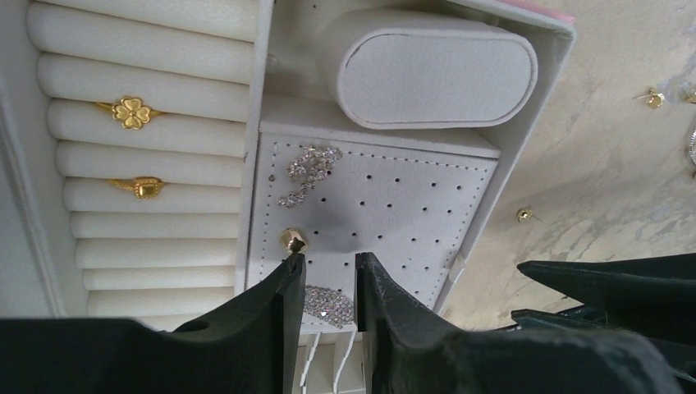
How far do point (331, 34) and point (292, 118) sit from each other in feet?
0.105

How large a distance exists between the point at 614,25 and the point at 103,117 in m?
0.273

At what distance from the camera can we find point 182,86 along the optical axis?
0.370ft

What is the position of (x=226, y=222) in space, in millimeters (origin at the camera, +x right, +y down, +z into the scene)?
(-52, 9, 143)

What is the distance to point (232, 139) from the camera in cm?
12.4

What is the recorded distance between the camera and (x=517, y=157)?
139 mm

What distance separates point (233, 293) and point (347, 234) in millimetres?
60

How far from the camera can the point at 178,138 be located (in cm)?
12.0

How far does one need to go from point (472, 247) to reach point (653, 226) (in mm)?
301

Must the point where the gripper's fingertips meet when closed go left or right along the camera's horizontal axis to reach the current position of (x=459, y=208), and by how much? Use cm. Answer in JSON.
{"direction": "right", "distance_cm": 5.4}

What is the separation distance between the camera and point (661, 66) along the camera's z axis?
24.0cm

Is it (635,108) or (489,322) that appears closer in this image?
(635,108)

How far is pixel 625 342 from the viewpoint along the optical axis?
0.033 meters

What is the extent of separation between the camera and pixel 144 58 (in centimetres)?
10.6

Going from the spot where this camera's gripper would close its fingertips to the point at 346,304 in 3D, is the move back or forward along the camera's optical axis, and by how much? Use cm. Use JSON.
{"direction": "forward", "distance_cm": 2.5}

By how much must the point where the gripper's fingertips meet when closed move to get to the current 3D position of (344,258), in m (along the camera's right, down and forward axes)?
(0.004, 0.001, 0.010)

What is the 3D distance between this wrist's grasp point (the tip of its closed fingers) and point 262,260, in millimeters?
31

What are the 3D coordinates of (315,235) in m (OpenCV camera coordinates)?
(-0.016, 0.015, 0.149)

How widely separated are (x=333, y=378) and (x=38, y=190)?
175mm

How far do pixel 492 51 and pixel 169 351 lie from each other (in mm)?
118

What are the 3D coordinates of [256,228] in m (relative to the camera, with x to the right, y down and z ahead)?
(-0.039, 0.011, 0.141)

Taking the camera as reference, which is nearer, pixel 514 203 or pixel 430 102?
pixel 430 102

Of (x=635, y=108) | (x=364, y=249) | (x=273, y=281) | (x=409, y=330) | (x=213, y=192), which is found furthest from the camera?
(x=635, y=108)

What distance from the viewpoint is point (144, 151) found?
0.121 m

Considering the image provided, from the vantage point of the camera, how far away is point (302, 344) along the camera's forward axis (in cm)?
18.8

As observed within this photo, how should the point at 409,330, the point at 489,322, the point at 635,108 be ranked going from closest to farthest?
the point at 409,330 < the point at 635,108 < the point at 489,322

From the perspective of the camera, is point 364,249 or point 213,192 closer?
point 213,192
